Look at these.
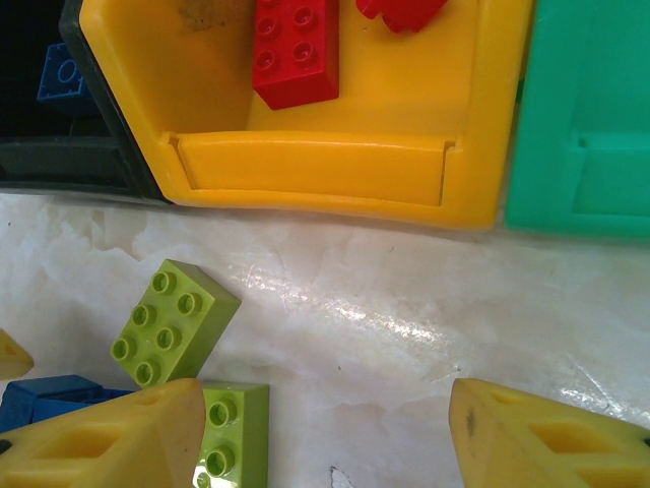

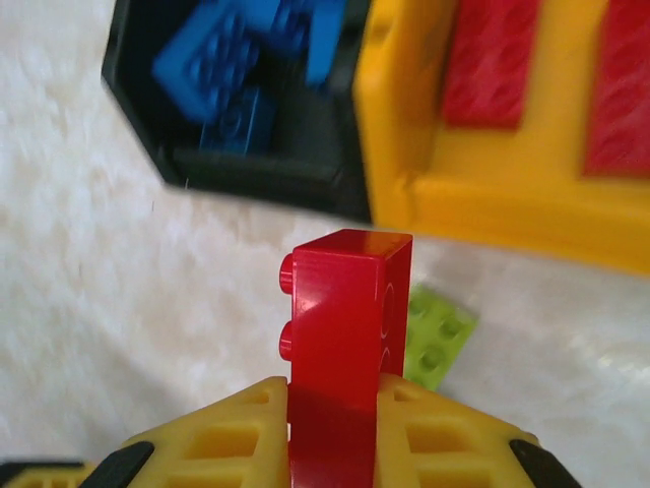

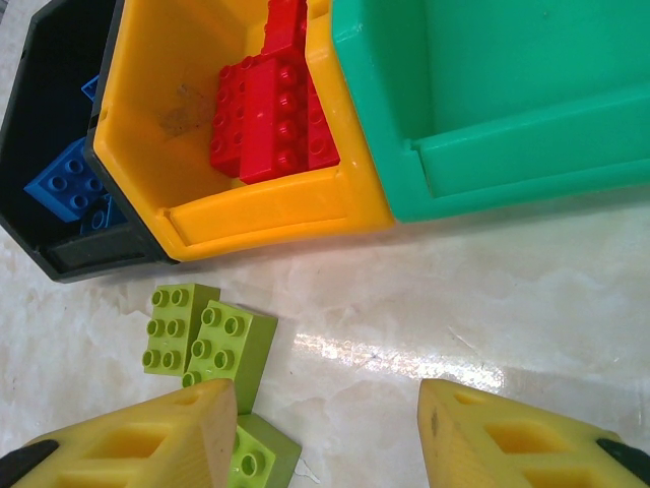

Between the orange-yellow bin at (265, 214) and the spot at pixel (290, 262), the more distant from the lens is the spot at pixel (290, 262).
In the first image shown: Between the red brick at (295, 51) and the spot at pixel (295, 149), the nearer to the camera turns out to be the spot at pixel (295, 149).
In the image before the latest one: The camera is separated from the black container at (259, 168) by 17.7 cm.
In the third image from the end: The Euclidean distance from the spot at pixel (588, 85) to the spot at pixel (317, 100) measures 10.1 cm.
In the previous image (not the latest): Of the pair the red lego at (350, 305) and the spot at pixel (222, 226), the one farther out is the spot at pixel (222, 226).
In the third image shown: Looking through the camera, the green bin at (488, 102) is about 16.8 cm away.
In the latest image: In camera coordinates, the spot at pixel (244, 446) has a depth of 16.8 cm.
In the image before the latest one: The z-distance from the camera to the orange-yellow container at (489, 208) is 13.9 cm.
